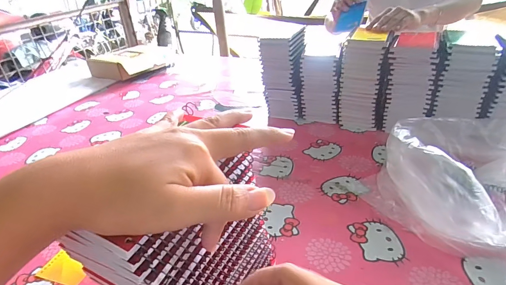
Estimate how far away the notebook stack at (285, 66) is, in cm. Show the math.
Edge pixels: (301, 25), (297, 118)
Real size ≈ 25.6 cm
Size in the image = √((301 − 297)² + (118 − 25)²) = 93 px
Focal length ≈ 310 px
Distance = focal length × real size ÷ size in the image = 310 × 25.6 ÷ 93 = 85.3 cm
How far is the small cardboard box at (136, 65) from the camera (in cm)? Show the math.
Edge pixels: (90, 73), (174, 52)
Real size ≈ 36.6 cm
Size in the image = √((174 − 90)² + (73 − 52)²) = 87 px
Distance = focal length × real size ÷ size in the image = 310 × 36.6 ÷ 87 = 130.4 cm
